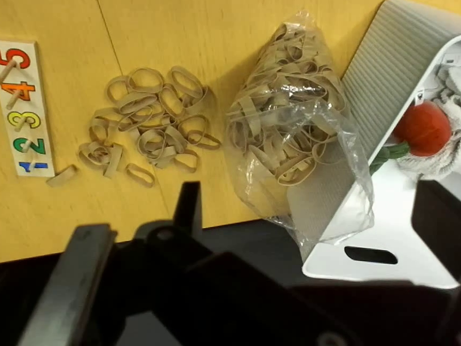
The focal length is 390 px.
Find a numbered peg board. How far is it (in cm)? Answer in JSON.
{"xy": [33, 162], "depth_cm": 57.8}
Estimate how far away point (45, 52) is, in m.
0.487
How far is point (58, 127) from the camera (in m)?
0.555
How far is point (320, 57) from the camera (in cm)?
46.3
